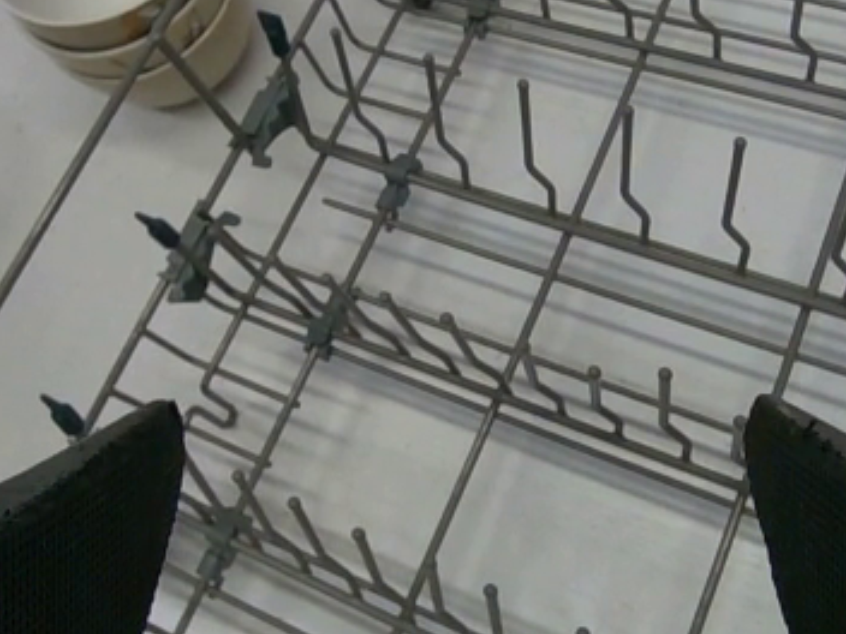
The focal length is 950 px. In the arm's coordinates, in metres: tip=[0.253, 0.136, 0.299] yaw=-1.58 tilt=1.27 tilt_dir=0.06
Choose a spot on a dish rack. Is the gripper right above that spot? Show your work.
Dish rack: pixel (590, 171)
Spot straight below the gripper: (618, 566)
Gap right in the picture ≈ -0.004 m
Gap up in the picture ≈ 0.187 m
Picture right, in the arm's axes = (cos(yaw), sin(yaw)) = (cos(-1.58), sin(-1.58)) = (-0.009, -1.000)
Picture up, in the arm's axes = (-sin(yaw), cos(yaw)) = (1.000, -0.009)
Move = gap right * picture right + gap up * picture up = -0.004 * (-0.009, -1.000) + 0.187 * (1.000, -0.009) = (0.187, 0.002) m
Goal = tip + move = (0.253, 0.136) + (0.187, 0.002) = (0.440, 0.138) m
Length of the move = sqrt(0.187^2 + 0.002^2) = 0.187 m
Lined up (within 0.02 m)? 0.187 >= 0.02, so no
